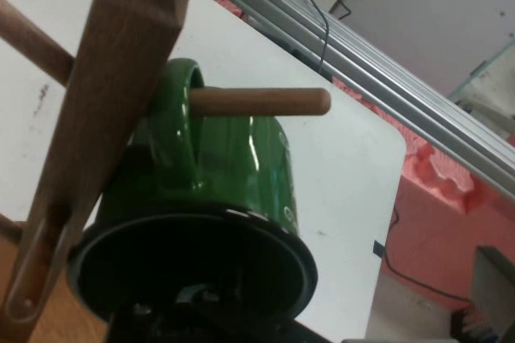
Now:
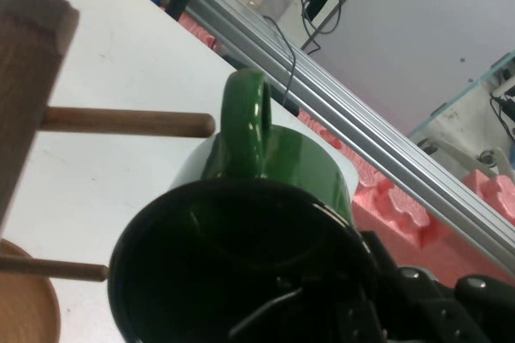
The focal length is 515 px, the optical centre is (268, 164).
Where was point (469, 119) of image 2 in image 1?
[501, 78]
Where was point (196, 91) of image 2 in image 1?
[234, 66]
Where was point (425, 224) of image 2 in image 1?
[470, 189]
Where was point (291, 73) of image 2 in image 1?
[325, 42]
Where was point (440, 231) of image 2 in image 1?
[486, 195]
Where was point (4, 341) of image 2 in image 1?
[72, 334]
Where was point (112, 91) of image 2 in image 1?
hidden
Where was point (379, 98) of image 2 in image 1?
[415, 61]
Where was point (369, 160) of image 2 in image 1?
[410, 126]
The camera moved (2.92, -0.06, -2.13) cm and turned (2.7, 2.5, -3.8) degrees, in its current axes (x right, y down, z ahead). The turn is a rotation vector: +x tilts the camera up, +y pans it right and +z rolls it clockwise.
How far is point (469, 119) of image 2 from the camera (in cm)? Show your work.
In image 1: (501, 78)
Lens distortion: small
Corrected for the turn = (501, 78) rotated by (-2.7, -2.5, 3.8) degrees = (477, 119)
Parallax in x = 477 - 469 = 8 px, too small to triangulate
Depth: about 258.6 cm
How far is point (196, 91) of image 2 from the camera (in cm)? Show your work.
In image 1: (234, 66)
Lens distortion: small
Corrected for the turn = (234, 66) rotated by (-2.7, -2.5, 3.8) degrees = (217, 88)
Parallax in x = 217 - 196 = 21 px
Pixels from centre = 217 - 268 = -51 px
Depth = (focal length * move right - pixels from centre * move ahead) / parallax = (515 * 2.92 - (-51) * (-2.13)) / 21 = (1503.8 - 108.63) / 21 = 1395.17 / 21 = 66.4 cm
